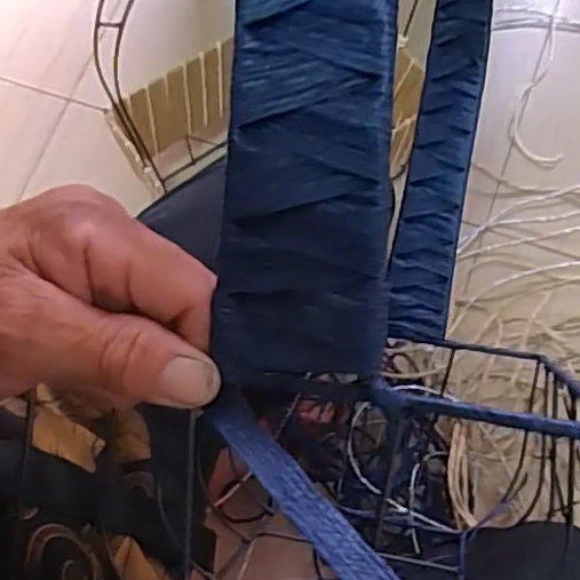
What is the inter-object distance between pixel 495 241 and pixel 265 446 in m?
0.825

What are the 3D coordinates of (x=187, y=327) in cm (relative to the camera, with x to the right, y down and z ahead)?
(-3.2, 1.4, 22.9)

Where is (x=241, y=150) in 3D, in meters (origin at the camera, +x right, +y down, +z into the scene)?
(-0.014, -0.037, 0.219)

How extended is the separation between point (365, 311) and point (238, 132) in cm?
6.2

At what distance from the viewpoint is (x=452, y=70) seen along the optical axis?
22.75 inches

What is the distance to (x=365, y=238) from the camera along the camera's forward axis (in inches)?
8.33

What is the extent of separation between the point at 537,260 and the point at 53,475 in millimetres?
788

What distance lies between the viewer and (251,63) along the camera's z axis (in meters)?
0.218

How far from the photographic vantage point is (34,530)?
0.288 metres

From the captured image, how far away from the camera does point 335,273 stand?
0.713ft

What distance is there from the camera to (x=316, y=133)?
0.216m

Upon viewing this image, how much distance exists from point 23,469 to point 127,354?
0.129 m

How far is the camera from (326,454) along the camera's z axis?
33.30 inches

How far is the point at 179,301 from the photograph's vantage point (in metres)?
0.227

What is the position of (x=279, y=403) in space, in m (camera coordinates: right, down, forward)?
(-0.011, 0.123, 0.753)

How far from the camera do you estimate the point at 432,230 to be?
1.851 ft
